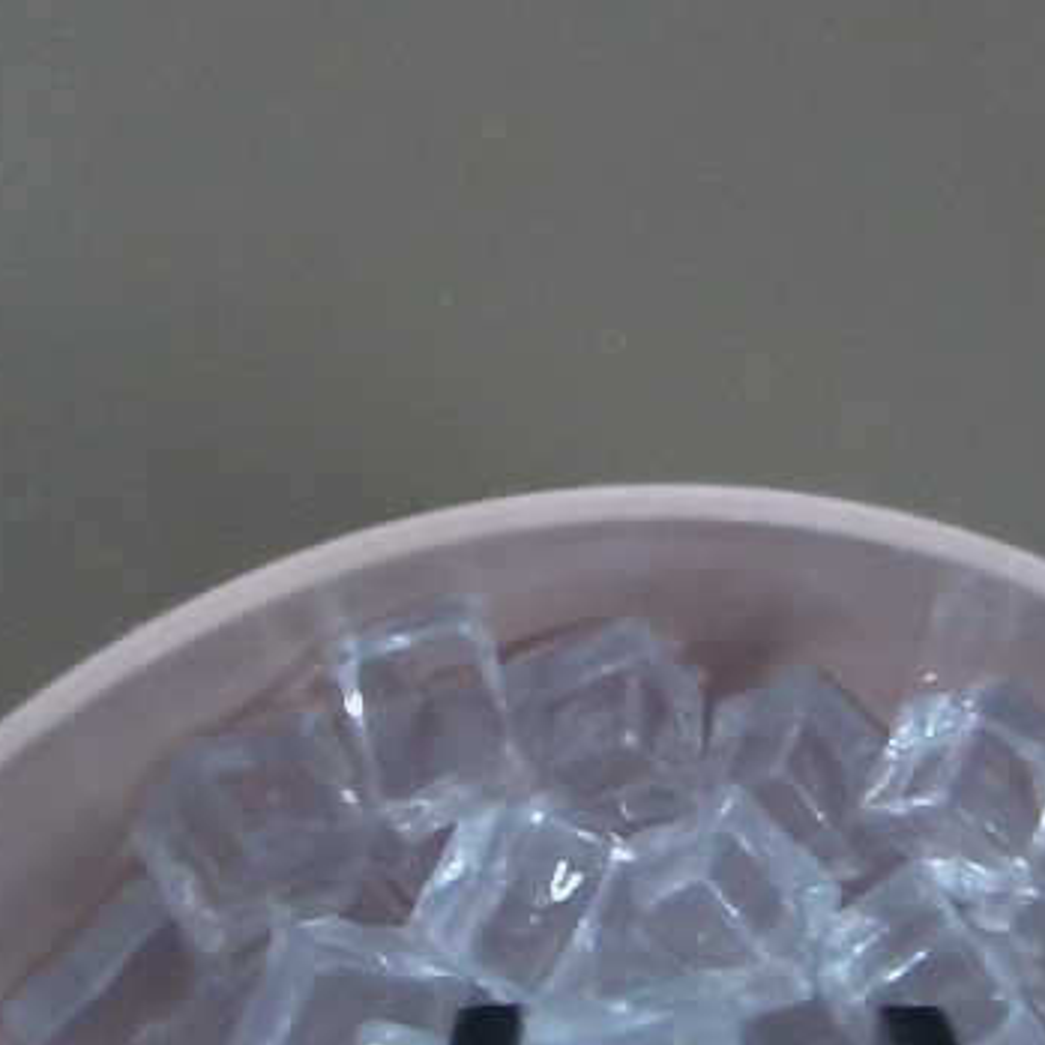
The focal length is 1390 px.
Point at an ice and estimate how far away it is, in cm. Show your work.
Position in the image: (606, 705)
Edges: (578, 638), (651, 821)
Size in pixels = sqrt((651 - 578)**2 + (821 - 638)**2) = 197 px
True size ~ 2.7 cm
Distance from the camera = focal length * true size / size in pixels = 1390 * 2.7 / 197 = 19.1 cm
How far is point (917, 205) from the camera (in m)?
0.242
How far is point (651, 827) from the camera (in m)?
0.187
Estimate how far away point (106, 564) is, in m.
0.229
